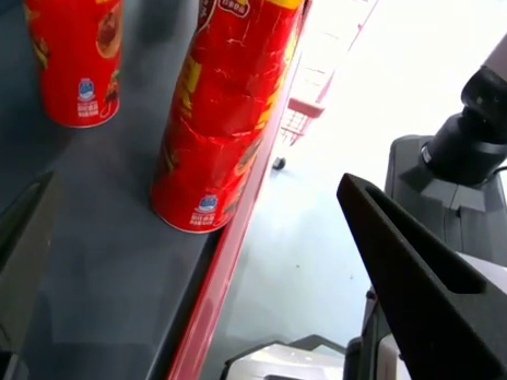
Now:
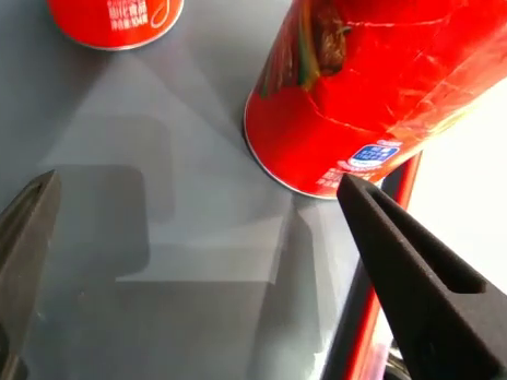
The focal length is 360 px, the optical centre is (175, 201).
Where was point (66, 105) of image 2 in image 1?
[52, 151]
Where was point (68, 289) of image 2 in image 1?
[51, 241]
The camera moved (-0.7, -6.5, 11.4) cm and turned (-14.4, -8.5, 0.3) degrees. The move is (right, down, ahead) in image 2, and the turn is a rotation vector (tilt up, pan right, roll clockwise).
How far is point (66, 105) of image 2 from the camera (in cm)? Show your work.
Match in image 1: (52, 151)
Lens distortion: small
Corrected for the turn = (52, 151) rotated by (14.4, 8.5, -0.3) degrees = (103, 58)
Parallax in y = 58 - 105 = -47 px
Pixels from centre = 58 - 201 = -143 px
Depth = (focal length * move down - pixels from centre * move ahead) / parallax = (360 * (-6.5) - (-143) * 11.4) / (-47) = (-2340 - (-1630.2)) / (-47) = -709.8 / (-47) = 15.1 cm
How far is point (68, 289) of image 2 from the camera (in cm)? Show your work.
Match in image 1: (51, 241)
Lens distortion: small
Corrected for the turn = (51, 241) rotated by (14.4, 8.5, -0.3) degrees = (108, 151)
Parallax in y = 151 - 289 = -138 px
Pixels from centre = 151 - 201 = -50 px
Depth = (focal length * move down - pixels from centre * move ahead) / parallax = (360 * (-6.5) - (-50) * 11.4) / (-138) = (-2340 - (-570)) / (-138) = -1770 / (-138) = 12.8 cm
